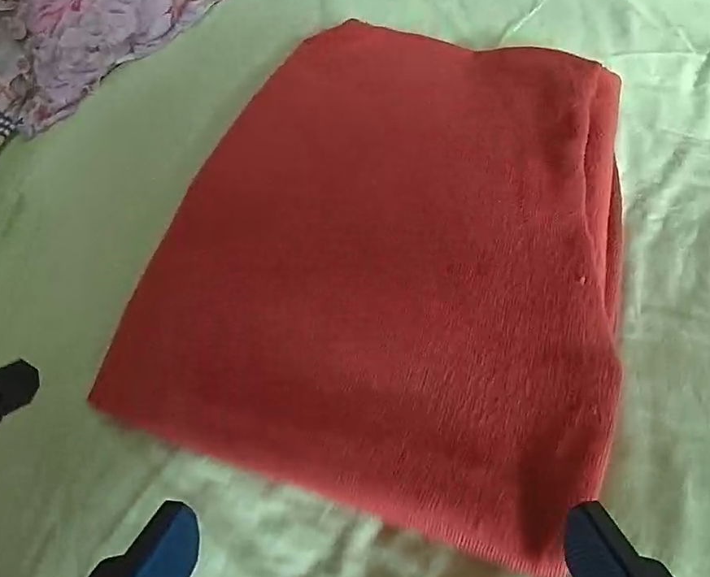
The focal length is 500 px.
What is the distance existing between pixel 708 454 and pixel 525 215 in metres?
0.126

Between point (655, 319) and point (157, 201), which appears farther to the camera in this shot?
point (157, 201)

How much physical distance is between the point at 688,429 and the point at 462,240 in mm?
123

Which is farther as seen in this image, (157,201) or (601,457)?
(157,201)

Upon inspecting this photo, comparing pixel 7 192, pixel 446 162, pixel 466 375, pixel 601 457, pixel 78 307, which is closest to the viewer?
pixel 601 457

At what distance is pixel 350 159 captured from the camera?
0.856 ft

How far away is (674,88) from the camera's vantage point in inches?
11.02

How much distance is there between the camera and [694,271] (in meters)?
0.210

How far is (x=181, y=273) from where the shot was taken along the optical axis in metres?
0.255

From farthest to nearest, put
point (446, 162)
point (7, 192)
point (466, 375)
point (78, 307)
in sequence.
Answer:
1. point (7, 192)
2. point (78, 307)
3. point (446, 162)
4. point (466, 375)

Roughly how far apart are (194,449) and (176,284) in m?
0.089

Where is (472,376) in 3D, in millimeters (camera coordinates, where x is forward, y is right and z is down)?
(178, 43, 32)

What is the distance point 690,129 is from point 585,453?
24.9 cm

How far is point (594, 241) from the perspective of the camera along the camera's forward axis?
0.639 feet

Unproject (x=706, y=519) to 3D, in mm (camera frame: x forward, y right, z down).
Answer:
(132, 126, 77)

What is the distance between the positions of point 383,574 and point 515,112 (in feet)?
0.777

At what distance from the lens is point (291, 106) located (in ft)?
1.009

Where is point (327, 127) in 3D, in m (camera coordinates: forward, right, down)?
(0.284, -0.017, -0.095)

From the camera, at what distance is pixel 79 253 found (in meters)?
0.359

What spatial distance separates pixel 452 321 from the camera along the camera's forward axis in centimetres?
19.2

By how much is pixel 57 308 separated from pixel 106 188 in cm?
12.8

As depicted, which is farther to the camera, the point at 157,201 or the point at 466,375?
the point at 157,201

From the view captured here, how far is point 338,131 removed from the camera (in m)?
0.279
